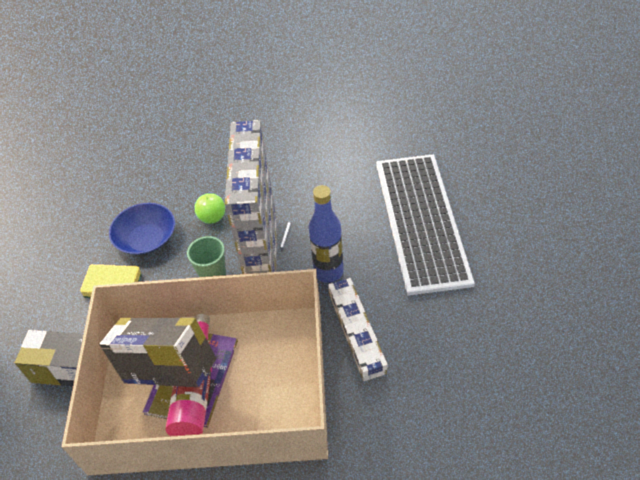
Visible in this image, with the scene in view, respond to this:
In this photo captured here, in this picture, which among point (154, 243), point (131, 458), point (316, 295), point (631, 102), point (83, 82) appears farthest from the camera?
point (83, 82)

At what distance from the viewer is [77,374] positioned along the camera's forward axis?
44.12 inches

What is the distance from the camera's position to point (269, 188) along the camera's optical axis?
132.7 cm

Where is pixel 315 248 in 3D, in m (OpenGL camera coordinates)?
(-0.008, -0.016, -1.278)

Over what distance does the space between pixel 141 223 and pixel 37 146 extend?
399 millimetres

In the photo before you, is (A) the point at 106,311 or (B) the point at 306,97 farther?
(B) the point at 306,97

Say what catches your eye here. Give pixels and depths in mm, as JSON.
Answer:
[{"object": "bowl", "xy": [142, 228], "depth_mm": 1465}, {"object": "bottle", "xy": [325, 237], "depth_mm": 1243}]

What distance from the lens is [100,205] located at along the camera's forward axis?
1.521 metres

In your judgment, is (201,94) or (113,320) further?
(201,94)

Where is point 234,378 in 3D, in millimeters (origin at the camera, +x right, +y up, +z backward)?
(-153, -248, -1229)

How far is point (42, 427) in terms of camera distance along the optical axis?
3.923 ft

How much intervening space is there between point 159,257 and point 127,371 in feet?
1.066

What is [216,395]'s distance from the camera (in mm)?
1199

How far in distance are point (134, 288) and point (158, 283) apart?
0.154 ft

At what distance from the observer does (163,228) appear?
57.41 inches

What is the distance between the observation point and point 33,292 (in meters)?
1.381

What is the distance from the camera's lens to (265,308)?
130.8cm

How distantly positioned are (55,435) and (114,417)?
10.3 cm
